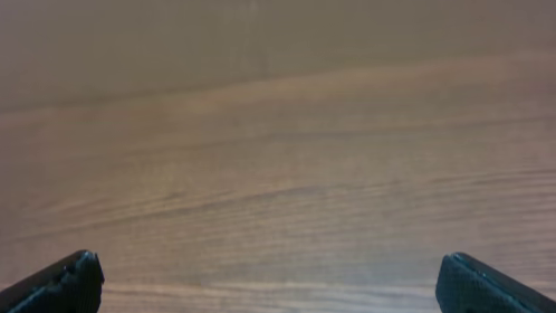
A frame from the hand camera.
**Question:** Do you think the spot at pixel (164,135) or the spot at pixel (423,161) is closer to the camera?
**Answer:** The spot at pixel (423,161)

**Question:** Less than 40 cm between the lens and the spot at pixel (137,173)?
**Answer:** Nope

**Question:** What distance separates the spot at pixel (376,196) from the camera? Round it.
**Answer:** ~40 cm

